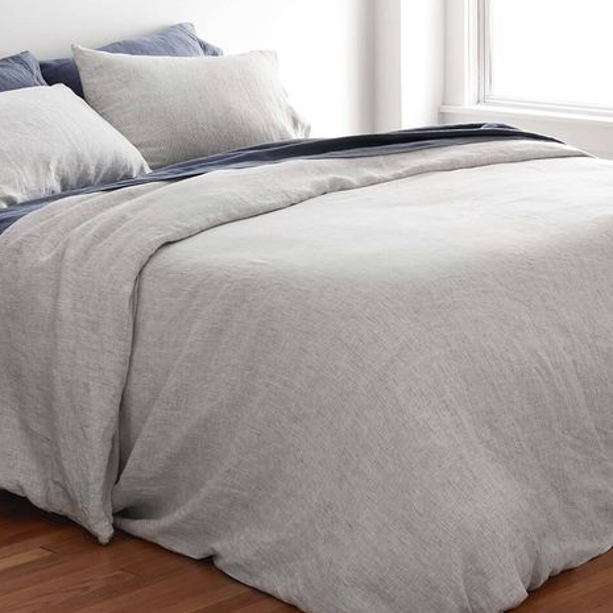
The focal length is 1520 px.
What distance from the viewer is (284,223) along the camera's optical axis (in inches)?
131

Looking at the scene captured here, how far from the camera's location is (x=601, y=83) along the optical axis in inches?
217

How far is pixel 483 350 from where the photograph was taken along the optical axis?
9.45ft

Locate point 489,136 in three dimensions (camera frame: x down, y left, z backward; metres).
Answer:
(-0.47, -0.51, -4.21)

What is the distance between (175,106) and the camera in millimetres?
4449

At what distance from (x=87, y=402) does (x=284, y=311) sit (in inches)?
21.9

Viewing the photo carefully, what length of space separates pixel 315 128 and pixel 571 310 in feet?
8.97

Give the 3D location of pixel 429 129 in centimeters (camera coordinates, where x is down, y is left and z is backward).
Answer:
(-49, -34, -418)

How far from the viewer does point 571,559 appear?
2980 millimetres

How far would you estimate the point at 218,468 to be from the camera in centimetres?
302

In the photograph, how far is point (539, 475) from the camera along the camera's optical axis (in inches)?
115

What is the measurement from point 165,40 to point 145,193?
1.37 metres

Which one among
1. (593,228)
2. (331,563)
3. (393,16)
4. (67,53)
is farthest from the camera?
(393,16)

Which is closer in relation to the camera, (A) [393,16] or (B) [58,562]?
(B) [58,562]

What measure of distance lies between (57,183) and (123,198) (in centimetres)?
48

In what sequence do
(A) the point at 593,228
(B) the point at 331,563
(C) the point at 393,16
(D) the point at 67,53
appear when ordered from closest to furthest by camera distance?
(B) the point at 331,563
(A) the point at 593,228
(D) the point at 67,53
(C) the point at 393,16

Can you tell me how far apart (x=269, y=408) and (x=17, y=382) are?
79 cm

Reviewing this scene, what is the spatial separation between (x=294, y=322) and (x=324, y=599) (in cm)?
52

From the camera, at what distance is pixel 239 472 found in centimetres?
297

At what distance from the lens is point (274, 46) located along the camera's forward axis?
5.46m

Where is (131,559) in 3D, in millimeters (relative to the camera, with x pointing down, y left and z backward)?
(523, 362, -3139)

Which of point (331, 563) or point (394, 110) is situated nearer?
point (331, 563)

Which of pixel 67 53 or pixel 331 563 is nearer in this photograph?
pixel 331 563
